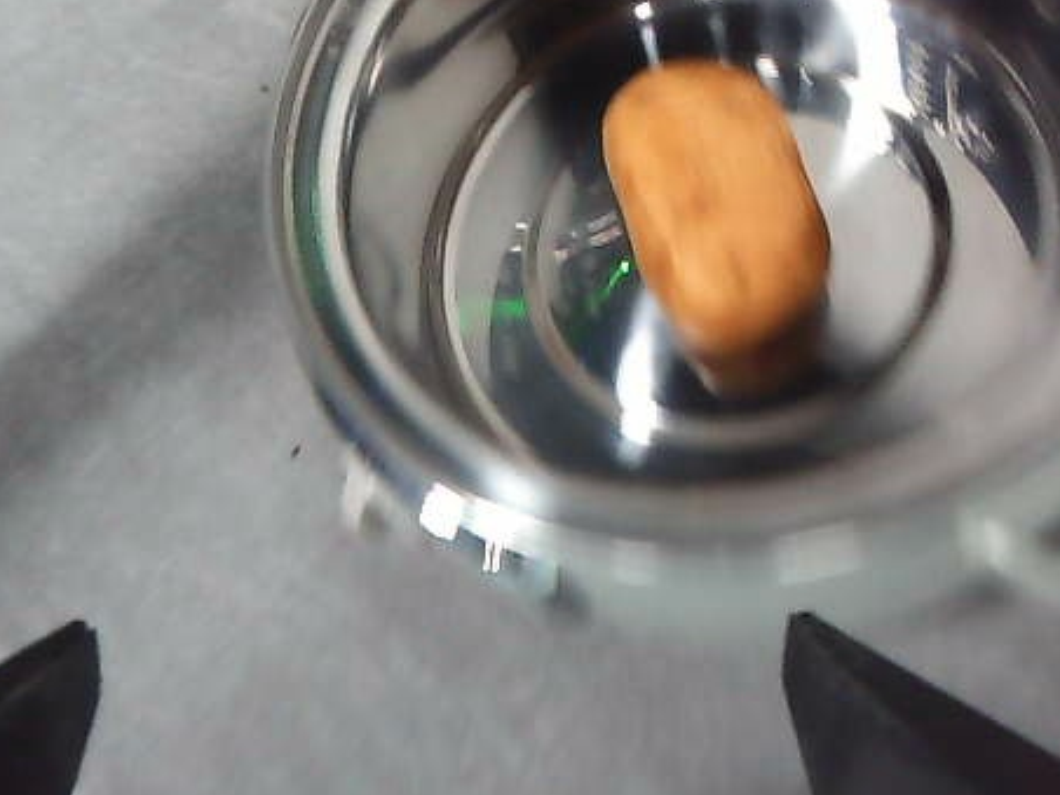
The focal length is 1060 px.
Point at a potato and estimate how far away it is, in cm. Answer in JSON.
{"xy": [716, 214], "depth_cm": 29.1}
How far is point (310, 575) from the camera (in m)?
0.41
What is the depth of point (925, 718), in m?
0.10
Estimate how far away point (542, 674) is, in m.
0.36
